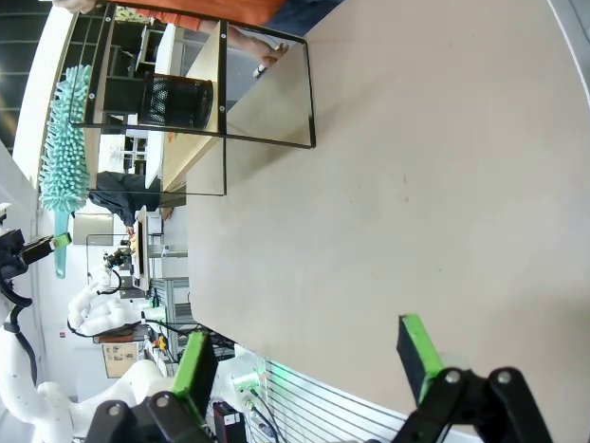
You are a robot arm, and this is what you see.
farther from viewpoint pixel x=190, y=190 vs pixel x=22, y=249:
pixel x=190, y=190
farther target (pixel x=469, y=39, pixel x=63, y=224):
pixel x=63, y=224
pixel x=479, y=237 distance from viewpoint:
29.7 centimeters
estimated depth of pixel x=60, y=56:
447.0 centimeters
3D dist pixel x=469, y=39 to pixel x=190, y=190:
104.1 centimeters
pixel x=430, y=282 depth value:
34.7 centimeters
